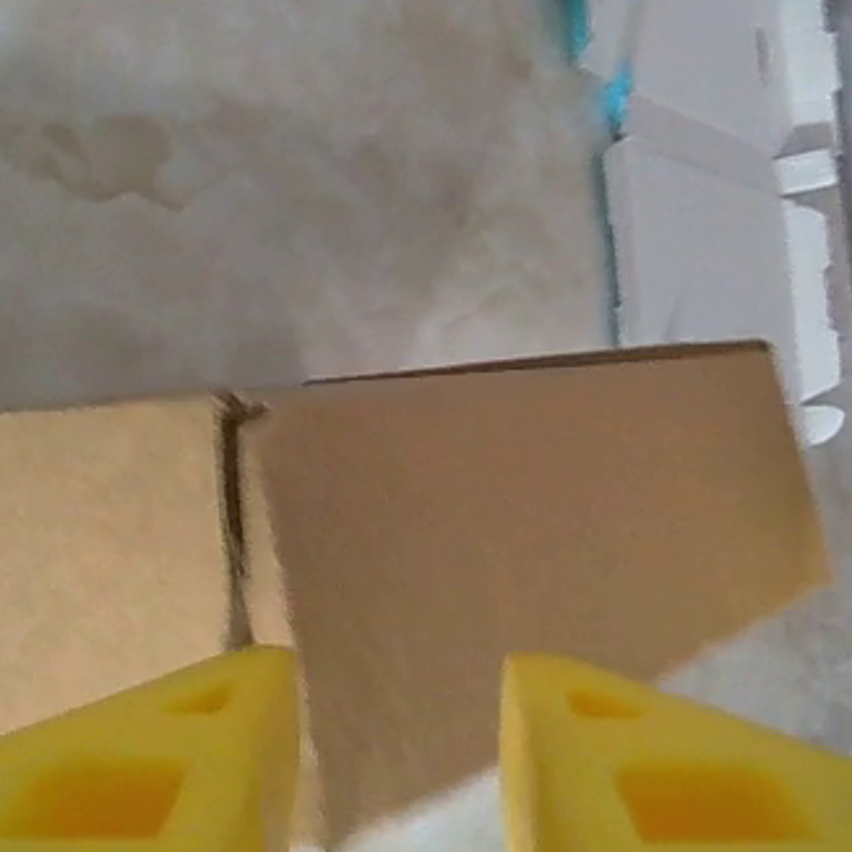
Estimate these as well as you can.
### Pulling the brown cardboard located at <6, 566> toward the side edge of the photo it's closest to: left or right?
left

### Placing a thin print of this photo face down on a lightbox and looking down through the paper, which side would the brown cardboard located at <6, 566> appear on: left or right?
right

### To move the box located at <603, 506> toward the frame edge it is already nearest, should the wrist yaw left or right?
left

